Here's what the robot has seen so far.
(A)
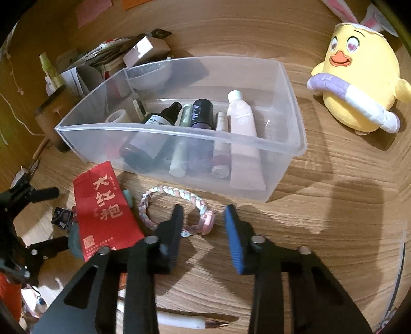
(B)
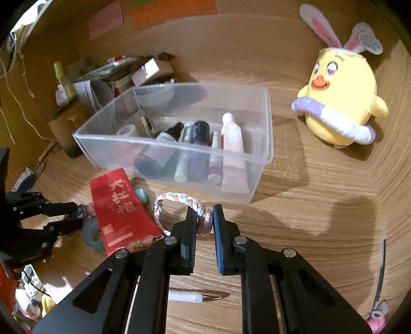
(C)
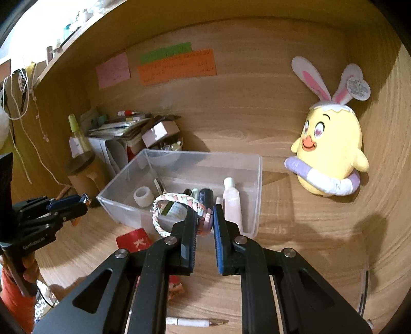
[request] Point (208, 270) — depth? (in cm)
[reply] Around 19.2 centimetres.
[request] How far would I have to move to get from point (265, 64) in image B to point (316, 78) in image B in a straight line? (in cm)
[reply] Around 12.7 centimetres.
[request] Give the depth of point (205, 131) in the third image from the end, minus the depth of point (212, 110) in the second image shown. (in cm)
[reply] -18.0 centimetres.
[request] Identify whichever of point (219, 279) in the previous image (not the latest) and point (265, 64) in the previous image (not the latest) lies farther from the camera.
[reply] Point (265, 64) in the previous image (not the latest).
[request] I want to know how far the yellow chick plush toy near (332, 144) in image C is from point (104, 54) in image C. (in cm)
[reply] Around 59.5 centimetres.
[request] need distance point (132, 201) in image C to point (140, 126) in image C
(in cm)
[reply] Around 18.7 centimetres.
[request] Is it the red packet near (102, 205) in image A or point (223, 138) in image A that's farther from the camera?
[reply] The red packet near (102, 205) in image A.
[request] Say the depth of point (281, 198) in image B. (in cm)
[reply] Around 16.6 centimetres.
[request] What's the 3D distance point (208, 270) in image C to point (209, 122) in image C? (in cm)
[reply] Around 32.5 centimetres.
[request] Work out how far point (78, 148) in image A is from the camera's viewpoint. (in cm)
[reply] Around 16.0 centimetres.
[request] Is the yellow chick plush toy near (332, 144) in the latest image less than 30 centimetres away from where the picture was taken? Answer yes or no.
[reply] Yes.
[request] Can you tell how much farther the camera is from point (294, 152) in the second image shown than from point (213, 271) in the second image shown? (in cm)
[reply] Around 8.9 centimetres.
